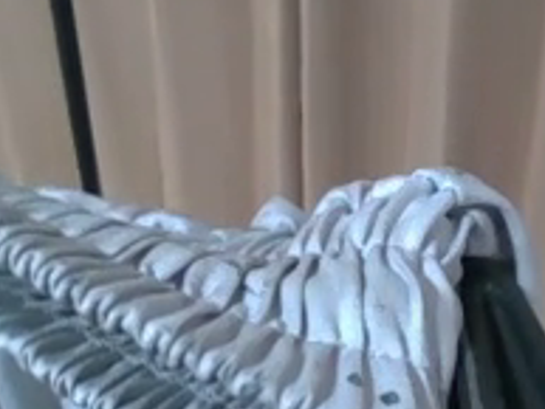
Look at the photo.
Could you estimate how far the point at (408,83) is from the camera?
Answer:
41.4 inches
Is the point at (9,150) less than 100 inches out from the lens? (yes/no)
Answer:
yes
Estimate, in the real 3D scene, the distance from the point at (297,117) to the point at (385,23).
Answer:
7.5 inches
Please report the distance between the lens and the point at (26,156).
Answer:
57.6 inches
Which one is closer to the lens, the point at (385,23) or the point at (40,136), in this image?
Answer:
the point at (385,23)
